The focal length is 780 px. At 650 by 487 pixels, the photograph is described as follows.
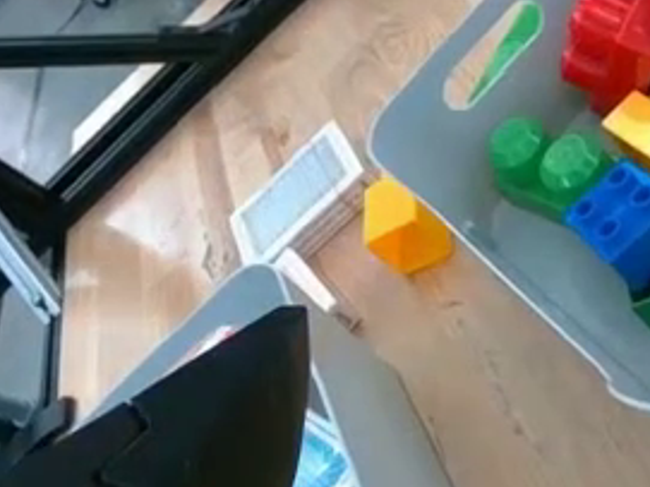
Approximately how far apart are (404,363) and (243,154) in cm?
26.4

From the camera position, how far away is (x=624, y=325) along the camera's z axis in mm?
280

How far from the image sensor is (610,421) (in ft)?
0.883

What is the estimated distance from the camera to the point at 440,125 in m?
0.328

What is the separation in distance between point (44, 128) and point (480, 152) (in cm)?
360.0

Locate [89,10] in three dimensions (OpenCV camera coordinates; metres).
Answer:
(-1.169, -1.173, 3.990)

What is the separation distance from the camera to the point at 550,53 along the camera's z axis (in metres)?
0.329

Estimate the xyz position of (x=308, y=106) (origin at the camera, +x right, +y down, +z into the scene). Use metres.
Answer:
(-0.010, -0.096, 0.543)

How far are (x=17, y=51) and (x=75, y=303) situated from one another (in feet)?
0.660

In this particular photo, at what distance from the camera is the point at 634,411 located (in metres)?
0.265

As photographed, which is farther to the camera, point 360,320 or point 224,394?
point 360,320

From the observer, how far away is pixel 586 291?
300 mm

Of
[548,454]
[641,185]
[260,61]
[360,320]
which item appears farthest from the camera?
[260,61]

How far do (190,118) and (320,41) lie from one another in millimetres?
148

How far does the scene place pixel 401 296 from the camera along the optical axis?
37.8 centimetres

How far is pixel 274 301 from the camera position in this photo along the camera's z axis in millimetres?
335

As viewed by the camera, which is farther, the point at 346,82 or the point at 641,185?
the point at 346,82

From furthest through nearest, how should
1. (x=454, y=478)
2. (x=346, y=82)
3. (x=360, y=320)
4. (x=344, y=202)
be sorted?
(x=346, y=82) > (x=344, y=202) > (x=360, y=320) > (x=454, y=478)

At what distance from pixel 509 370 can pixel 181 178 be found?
1.247 feet

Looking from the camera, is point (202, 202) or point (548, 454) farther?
point (202, 202)

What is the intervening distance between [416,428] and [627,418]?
0.287 ft

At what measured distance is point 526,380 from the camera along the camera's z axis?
30.3 cm

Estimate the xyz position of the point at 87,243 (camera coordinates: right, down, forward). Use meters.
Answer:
(-0.198, -0.001, 0.683)
